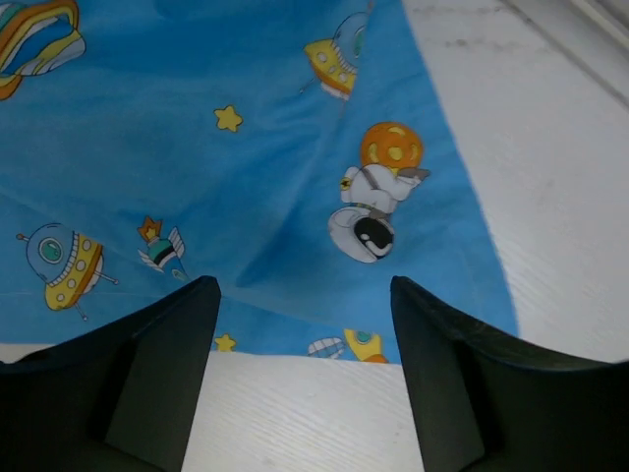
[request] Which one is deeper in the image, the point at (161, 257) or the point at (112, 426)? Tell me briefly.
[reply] The point at (161, 257), I'd say.
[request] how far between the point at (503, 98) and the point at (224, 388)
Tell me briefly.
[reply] I get 229 millimetres.
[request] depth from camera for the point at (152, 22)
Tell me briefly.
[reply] The point at (152, 22) sits about 173 millimetres away.
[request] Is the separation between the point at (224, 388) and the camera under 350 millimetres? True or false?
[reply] True.
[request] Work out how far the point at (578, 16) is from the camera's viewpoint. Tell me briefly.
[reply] That's 210 millimetres.
